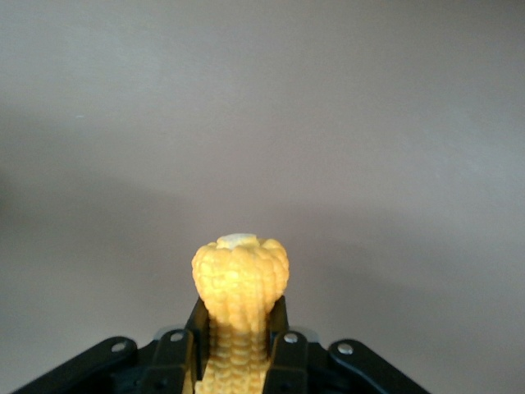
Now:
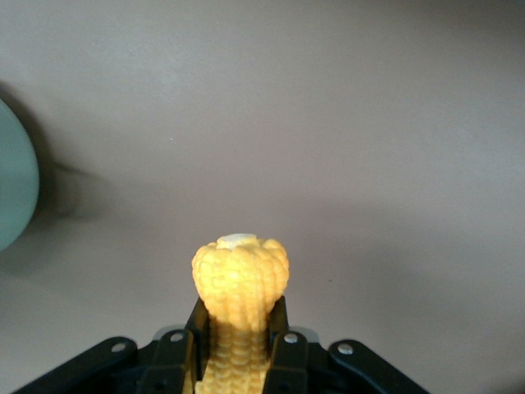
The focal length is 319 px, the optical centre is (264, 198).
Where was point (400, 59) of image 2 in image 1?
[378, 19]
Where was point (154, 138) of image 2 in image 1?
[56, 117]
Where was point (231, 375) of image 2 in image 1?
moved
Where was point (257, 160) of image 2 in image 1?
[192, 149]
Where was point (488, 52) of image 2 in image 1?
[493, 12]
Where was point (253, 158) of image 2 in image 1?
[185, 147]
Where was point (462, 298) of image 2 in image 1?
[455, 332]
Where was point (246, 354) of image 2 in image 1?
moved
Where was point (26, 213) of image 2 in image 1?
out of view
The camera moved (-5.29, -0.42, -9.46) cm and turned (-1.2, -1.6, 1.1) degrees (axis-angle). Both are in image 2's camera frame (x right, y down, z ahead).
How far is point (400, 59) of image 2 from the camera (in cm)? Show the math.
In image 1: (378, 19)
Lens distortion: small
Without the rotation = (378, 19) rotated by (1.2, 1.6, -1.1) degrees = (386, 6)
Parallax in y = 6 - 59 = -53 px
Pixels from centre = 6 - 198 = -192 px
Depth = (focal length × move down - pixels from centre × move ahead) / parallax = (319 × (-0.42) - (-192) × (-9.46)) / (-53) = (-133.98 - 1816.32) / (-53) = -1950.3 / (-53) = 36.8 cm
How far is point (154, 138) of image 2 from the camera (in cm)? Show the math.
In image 1: (56, 117)
Lens distortion: small
Without the rotation = (56, 117) rotated by (1.2, 1.6, -1.1) degrees = (66, 115)
Parallax in x = 66 - 154 = -88 px
Pixels from centre = 66 - 264 = -198 px
Depth = (focal length × move right - pixels from centre × move ahead) / parallax = (319 × (-5.29) - (-198) × (-9.46)) / (-88) = (-1687.51 - 1873.08) / (-88) = -3560.59 / (-88) = 40.5 cm
